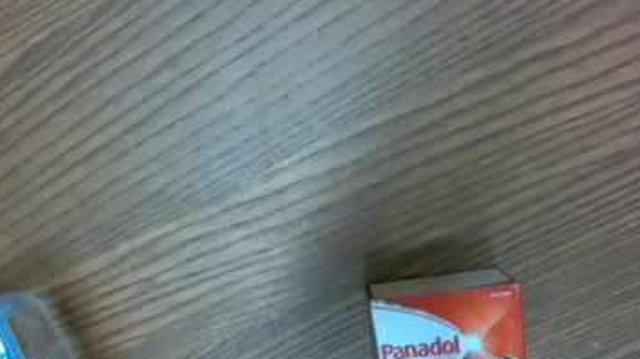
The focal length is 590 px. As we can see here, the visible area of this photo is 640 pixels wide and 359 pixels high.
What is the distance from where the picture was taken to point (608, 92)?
1.031ft

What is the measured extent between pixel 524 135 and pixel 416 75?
0.06 meters

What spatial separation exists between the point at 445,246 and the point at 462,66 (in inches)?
3.64

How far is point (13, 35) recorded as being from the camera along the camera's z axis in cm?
31.5

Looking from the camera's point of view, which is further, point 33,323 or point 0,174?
point 0,174

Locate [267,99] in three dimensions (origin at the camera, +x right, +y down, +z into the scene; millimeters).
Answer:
(-29, -42, 316)

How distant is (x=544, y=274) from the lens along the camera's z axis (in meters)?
0.32

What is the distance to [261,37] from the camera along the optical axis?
314 millimetres

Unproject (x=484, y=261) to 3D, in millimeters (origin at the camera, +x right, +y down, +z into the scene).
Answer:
(85, 44, 319)

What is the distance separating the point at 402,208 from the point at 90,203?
0.17 meters

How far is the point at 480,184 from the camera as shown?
1.040 feet

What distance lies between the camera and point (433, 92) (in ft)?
1.03

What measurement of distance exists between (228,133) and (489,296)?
0.15 m

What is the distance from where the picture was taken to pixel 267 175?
31.8 centimetres

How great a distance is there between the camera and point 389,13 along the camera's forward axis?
12.33 inches

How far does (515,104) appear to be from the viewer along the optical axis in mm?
315

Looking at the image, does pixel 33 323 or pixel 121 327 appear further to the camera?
pixel 121 327

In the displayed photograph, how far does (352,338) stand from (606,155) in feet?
0.52

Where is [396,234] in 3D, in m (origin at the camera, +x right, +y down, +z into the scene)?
(0.040, 0.029, 0.319)

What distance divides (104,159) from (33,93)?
5.4 centimetres
